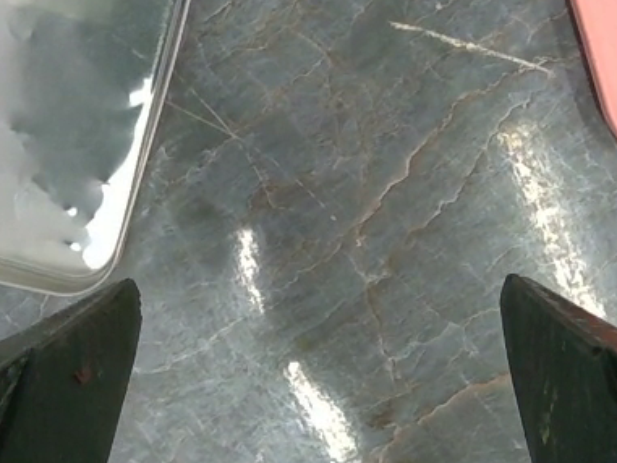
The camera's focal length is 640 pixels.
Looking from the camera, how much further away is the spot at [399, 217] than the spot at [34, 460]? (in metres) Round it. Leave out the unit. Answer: 0.16
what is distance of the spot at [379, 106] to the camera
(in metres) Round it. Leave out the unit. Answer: 0.25
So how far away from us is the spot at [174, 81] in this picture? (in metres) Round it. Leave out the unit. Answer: 0.25
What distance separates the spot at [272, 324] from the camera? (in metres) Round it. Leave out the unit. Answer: 0.26
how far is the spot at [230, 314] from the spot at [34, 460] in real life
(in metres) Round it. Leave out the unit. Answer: 0.16
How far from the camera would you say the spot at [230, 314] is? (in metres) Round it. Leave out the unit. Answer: 0.26
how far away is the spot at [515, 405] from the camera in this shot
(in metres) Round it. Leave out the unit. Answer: 0.27
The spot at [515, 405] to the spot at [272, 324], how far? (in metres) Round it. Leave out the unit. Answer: 0.11
